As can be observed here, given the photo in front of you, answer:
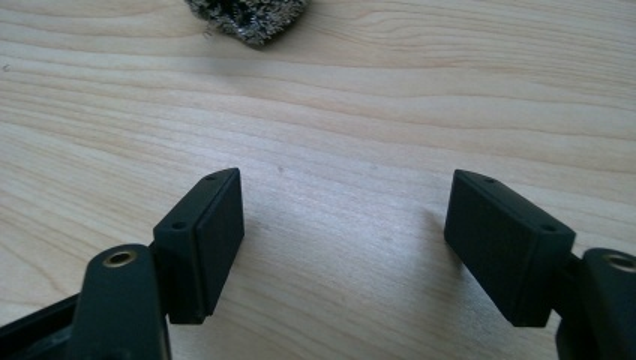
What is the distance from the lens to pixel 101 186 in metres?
0.115

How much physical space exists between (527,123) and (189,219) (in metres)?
0.129

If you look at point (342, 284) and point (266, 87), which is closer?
point (342, 284)

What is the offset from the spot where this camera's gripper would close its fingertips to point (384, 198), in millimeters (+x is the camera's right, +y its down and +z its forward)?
(14, 0, 1)

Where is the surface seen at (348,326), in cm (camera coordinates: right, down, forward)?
(0.9, 4.3, 9.5)

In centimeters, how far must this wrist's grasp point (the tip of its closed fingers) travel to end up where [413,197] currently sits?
2.5

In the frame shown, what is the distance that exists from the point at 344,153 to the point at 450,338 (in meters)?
0.068

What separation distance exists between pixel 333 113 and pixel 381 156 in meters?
0.026

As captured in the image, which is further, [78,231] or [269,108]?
[269,108]

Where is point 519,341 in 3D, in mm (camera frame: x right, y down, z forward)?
(58, 46, 93)

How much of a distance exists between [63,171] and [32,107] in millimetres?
37

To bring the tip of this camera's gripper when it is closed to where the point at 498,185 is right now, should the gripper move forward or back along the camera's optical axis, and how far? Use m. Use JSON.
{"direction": "back", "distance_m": 0.029}

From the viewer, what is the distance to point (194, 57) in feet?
0.470

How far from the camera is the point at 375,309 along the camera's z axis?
9.7cm

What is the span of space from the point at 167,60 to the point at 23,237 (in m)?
0.086

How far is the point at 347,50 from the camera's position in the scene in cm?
14.5

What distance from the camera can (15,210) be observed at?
11.1 cm

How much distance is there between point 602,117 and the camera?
0.428 feet

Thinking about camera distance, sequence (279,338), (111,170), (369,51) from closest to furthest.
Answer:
(279,338)
(111,170)
(369,51)

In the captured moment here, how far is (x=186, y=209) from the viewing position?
0.071 metres

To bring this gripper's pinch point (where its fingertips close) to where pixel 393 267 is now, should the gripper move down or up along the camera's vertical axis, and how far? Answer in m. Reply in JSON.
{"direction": "down", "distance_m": 0.021}

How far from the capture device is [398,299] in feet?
0.322

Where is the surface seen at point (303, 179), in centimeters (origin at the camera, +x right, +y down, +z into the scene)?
(-0.5, 0.0, 11.6)

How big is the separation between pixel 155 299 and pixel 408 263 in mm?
75

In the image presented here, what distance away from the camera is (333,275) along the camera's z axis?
0.101 m

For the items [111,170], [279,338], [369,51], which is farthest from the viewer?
[369,51]

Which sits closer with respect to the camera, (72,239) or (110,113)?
(72,239)
